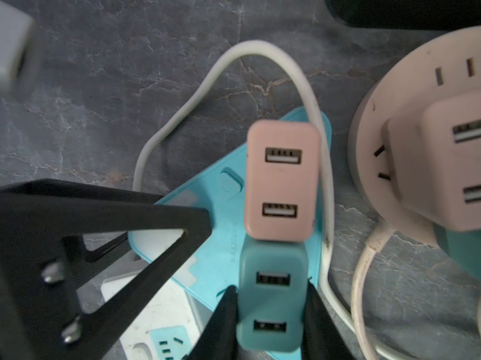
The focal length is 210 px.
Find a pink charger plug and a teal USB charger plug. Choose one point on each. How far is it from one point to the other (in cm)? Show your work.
Pink charger plug: at (281, 184), depth ≈ 7.7 cm
Teal USB charger plug: at (270, 279), depth ≈ 7.9 cm
Offset across the image ≈ 3.4 cm
Depth offset = 7.9 - 7.7 = 0.2 cm
Distance = √(offset across the image² + depth offset²) = √(3.4² + 0.2²) = 3.4 cm
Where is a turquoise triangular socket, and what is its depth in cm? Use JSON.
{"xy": [212, 253], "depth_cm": 12.5}
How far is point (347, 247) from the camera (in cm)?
14.8
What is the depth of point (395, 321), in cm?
14.7
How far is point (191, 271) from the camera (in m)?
0.13
